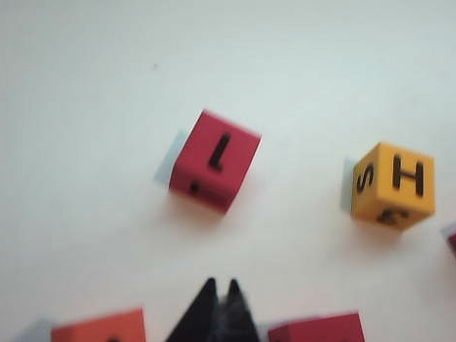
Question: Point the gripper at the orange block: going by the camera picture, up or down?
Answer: Down.

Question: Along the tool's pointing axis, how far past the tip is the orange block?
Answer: About 10.1 cm.

